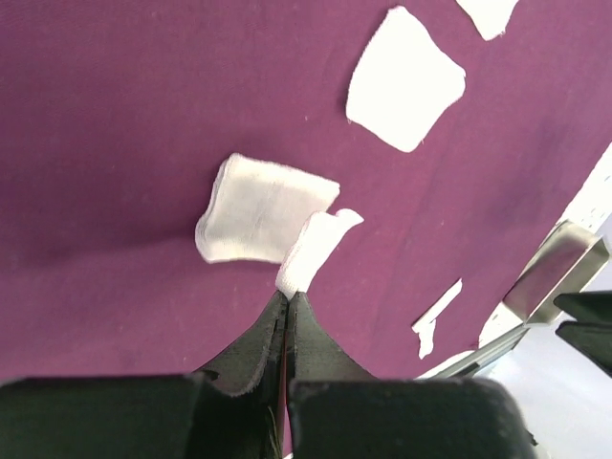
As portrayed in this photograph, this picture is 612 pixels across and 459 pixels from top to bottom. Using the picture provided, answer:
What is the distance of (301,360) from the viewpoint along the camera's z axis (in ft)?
0.26

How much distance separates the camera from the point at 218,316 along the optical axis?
0.20 metres

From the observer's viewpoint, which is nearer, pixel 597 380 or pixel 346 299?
pixel 346 299

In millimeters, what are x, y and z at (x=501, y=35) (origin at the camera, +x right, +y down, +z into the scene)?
(101, -105, 196)

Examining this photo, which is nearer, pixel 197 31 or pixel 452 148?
pixel 197 31

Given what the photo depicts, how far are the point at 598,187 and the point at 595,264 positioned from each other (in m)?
0.18

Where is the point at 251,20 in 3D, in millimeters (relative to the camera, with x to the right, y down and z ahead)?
(-20, -69, 120)

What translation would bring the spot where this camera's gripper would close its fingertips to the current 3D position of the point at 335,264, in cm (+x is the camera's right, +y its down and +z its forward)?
(2.2, -0.5, 8.2)

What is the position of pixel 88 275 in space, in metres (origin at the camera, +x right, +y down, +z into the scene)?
(-0.084, 0.016, 0.139)

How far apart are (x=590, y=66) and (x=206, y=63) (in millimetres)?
291

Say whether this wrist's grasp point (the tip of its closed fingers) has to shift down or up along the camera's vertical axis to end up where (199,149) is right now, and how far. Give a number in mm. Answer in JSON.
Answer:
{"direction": "up", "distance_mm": 55}

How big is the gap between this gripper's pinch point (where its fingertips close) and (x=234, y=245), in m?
0.04

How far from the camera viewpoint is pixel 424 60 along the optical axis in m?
0.17

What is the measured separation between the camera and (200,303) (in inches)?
7.17

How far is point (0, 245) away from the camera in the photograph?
0.380ft

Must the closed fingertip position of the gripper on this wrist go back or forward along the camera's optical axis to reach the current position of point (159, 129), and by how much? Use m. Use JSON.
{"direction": "back", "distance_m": 0.025}

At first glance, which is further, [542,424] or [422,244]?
[542,424]

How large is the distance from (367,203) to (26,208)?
156mm

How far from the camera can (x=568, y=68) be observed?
0.26m

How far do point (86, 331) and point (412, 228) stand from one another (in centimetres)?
19.9

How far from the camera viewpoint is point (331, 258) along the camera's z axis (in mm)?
223

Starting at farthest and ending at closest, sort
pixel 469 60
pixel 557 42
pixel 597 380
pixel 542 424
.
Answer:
pixel 542 424
pixel 597 380
pixel 557 42
pixel 469 60

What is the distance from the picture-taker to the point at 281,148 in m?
0.16

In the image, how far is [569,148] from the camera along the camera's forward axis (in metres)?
0.34

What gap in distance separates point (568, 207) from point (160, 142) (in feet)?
1.63

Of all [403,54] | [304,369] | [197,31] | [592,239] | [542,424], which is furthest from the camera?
[542,424]

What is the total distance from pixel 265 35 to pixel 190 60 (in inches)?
1.07
